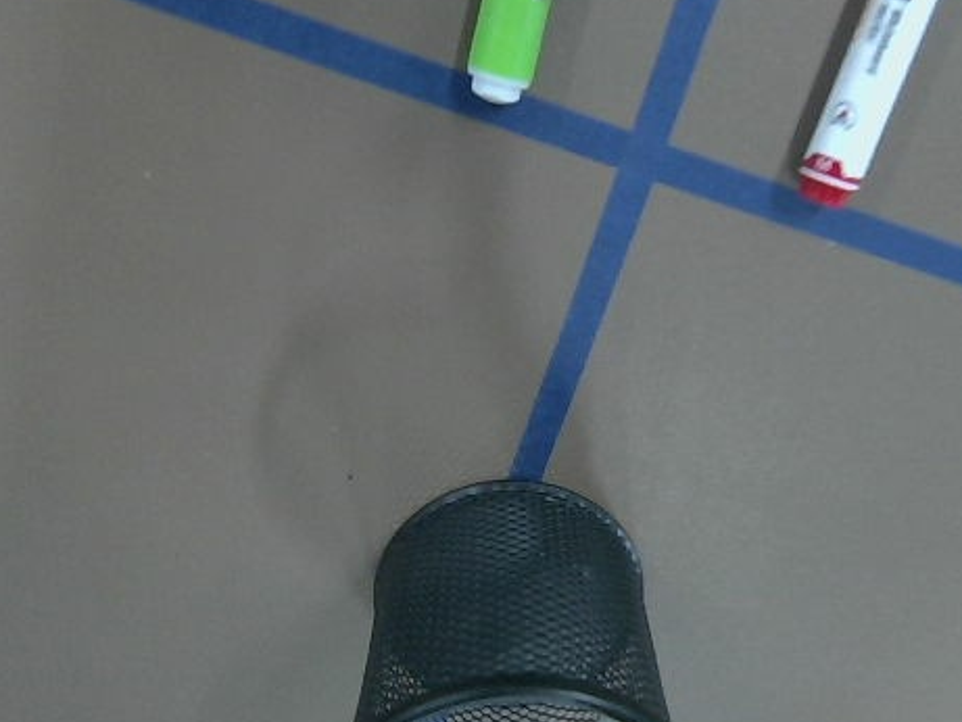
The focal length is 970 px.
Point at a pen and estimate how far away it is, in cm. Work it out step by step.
Position in the image: (877, 34)
Edge pixels: (859, 17), (919, 42)
Apparent size = √((919 - 859)² + (42 - 17)²) = 65 px
True size ≈ 1.6 cm
Distance from the camera = focal length × true size / apparent size = 970 × 1.6 / 65 = 23.9 cm
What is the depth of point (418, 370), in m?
0.27
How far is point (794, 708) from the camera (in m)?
0.33
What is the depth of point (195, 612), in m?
0.29
